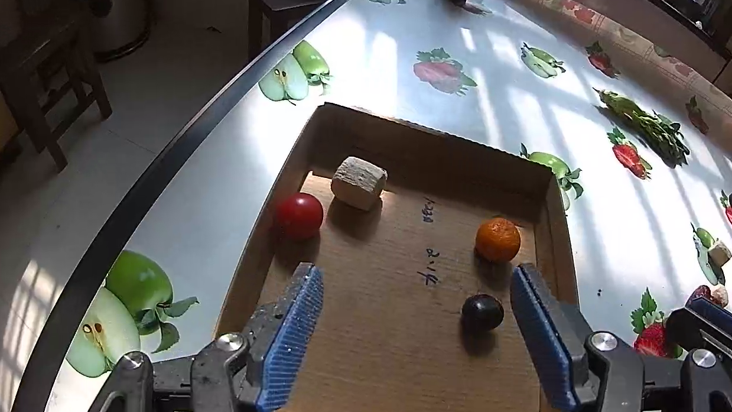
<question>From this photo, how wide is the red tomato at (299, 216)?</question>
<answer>I'd put it at 31 mm.</answer>
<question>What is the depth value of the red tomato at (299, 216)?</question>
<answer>Approximately 215 mm.</answer>
